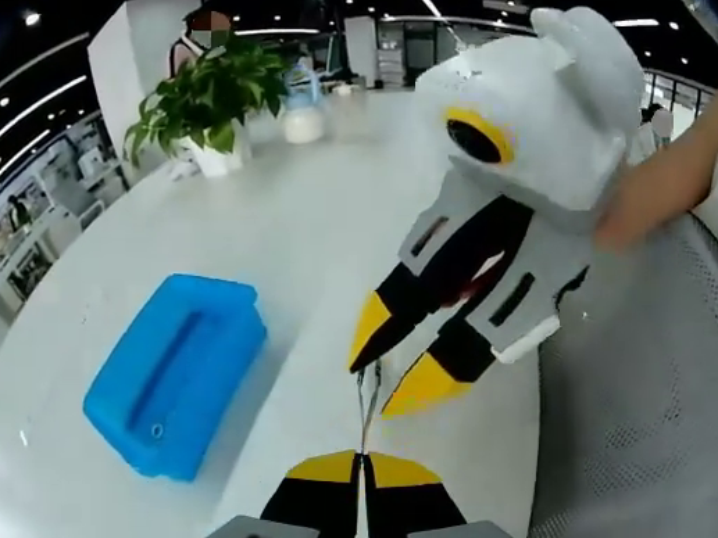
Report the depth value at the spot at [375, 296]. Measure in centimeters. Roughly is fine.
16 centimeters

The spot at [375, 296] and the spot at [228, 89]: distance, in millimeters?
552 millimeters

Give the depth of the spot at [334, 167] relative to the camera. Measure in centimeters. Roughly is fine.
54 centimeters

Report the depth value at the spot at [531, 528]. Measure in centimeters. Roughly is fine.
11 centimeters

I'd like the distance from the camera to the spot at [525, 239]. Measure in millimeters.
114 millimeters

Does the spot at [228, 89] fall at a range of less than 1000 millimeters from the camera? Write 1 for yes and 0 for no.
1

